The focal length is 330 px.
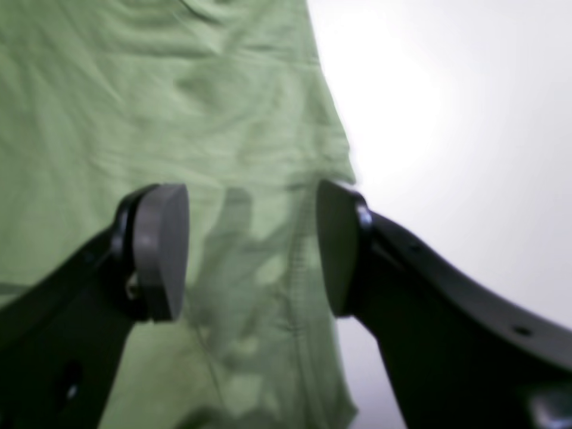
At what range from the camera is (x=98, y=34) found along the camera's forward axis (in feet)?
0.742

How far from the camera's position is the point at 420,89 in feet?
0.796

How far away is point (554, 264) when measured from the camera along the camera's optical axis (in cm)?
23.3

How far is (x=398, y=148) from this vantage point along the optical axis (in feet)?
0.766

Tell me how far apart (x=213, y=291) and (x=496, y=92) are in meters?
0.243

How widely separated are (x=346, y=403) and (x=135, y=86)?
0.257 m

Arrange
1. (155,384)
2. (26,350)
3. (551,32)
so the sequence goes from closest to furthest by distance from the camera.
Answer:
(26,350) → (155,384) → (551,32)

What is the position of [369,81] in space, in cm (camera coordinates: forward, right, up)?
(23.8, 5.8, 9.4)

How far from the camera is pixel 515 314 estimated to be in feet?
0.197

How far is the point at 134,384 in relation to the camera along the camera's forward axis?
18.9 cm

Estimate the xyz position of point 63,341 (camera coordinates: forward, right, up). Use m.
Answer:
(0.058, -0.043, -0.024)

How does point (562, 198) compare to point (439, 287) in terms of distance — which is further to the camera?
point (562, 198)

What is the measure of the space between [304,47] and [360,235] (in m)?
0.203

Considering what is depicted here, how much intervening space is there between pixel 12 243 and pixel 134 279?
184 millimetres

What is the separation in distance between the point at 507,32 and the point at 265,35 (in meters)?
0.180

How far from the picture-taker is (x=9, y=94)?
0.211 metres

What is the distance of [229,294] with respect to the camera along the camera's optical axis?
205mm

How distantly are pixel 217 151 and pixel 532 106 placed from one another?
227mm

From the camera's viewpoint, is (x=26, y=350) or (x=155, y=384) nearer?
(x=26, y=350)

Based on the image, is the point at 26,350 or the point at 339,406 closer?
the point at 26,350

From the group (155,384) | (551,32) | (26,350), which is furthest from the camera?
(551,32)

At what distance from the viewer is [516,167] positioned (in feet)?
0.794

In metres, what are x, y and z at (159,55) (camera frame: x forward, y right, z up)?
(0.231, -0.093, 0.117)
